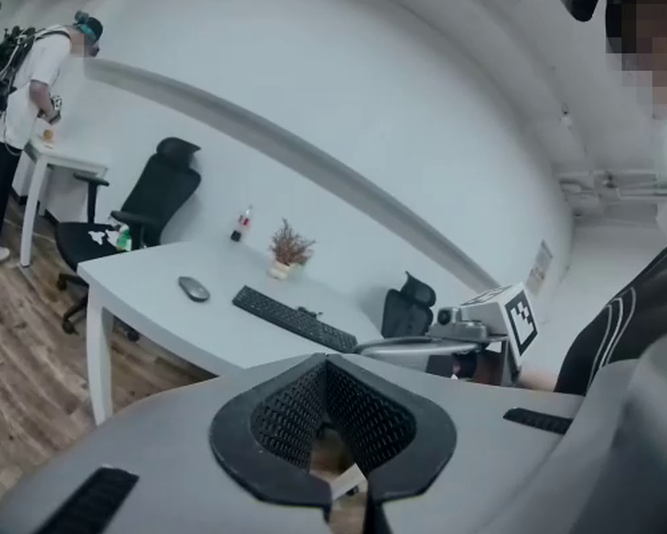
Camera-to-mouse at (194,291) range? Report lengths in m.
About 0.43 m
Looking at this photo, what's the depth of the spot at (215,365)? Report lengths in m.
About 0.33 m
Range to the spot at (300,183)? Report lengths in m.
About 1.22 m
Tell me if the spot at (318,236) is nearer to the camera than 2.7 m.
Yes
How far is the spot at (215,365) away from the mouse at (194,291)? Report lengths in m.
About 0.20 m
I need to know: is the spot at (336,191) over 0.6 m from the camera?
Yes
